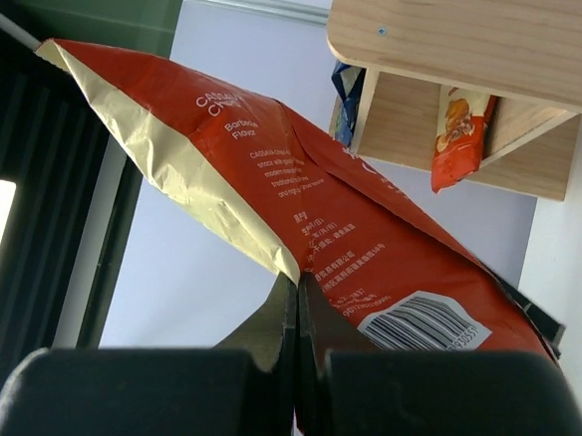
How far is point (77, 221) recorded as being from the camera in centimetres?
243.9

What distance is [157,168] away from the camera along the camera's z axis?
154 mm

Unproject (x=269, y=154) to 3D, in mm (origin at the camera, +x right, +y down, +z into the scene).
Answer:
(-9, -26, 159)

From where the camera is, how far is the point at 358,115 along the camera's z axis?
567mm

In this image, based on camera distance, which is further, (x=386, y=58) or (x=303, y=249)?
(x=386, y=58)

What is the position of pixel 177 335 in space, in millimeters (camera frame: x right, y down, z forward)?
(-275, 288, 954)

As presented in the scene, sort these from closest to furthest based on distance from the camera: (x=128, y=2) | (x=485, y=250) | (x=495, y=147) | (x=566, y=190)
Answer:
(x=495, y=147) → (x=566, y=190) → (x=485, y=250) → (x=128, y=2)

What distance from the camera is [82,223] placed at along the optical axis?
2.506m

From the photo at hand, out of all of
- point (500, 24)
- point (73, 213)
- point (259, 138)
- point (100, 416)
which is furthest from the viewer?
point (73, 213)

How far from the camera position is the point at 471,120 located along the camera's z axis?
2.005 feet

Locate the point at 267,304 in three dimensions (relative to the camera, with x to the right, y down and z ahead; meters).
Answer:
(-0.006, 0.023, 0.102)

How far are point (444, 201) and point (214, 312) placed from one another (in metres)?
0.610

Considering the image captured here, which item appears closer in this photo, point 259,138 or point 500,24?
point 259,138

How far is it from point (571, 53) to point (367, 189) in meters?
0.361

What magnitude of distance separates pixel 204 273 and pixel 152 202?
22.0cm

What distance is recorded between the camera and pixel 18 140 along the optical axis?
198.6cm

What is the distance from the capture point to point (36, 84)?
80.90 inches

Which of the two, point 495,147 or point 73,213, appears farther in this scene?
point 73,213

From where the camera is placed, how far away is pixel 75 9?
176.1 centimetres

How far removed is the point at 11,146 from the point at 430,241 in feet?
7.712

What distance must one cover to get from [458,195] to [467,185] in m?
0.032

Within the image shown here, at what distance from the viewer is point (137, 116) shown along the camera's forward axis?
0.510 feet

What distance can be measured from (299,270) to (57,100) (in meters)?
2.521
